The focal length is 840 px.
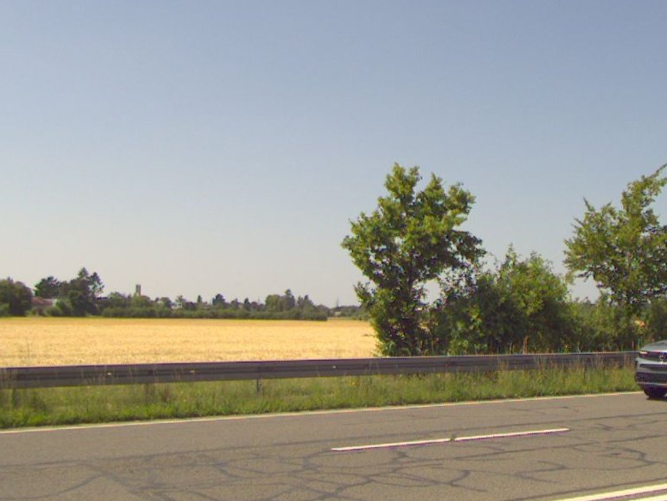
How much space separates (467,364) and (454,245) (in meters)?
6.69

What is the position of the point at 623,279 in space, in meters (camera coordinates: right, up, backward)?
(9.56, -0.92, -27.46)

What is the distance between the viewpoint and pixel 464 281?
73.6 ft

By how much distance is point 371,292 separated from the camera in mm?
22616

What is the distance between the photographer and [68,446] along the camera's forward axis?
9.00 m

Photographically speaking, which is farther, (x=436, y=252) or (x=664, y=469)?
(x=436, y=252)

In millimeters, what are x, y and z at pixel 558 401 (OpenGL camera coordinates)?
(3726, -2392, -13674)

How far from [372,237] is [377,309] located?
5.87 feet

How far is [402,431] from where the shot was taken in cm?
1006

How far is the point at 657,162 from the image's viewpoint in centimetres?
2731

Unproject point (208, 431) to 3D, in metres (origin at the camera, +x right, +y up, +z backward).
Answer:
(-1.49, -2.08, -10.03)

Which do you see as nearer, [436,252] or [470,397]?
[470,397]

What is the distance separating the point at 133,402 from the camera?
496 inches

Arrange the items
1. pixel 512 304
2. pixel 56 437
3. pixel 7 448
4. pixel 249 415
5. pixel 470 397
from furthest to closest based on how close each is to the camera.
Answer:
pixel 512 304 → pixel 470 397 → pixel 249 415 → pixel 56 437 → pixel 7 448

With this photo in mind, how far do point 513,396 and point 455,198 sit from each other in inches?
346

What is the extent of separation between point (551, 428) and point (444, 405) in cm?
307

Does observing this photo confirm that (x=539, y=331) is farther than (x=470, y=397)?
Yes

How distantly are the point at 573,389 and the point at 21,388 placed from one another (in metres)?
9.90

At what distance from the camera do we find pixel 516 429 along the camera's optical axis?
1020cm

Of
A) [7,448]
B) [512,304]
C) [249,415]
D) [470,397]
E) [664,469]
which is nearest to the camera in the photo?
[664,469]

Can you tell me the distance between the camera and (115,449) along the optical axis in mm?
8903

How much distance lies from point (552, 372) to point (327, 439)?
889cm

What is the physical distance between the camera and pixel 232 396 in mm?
13618
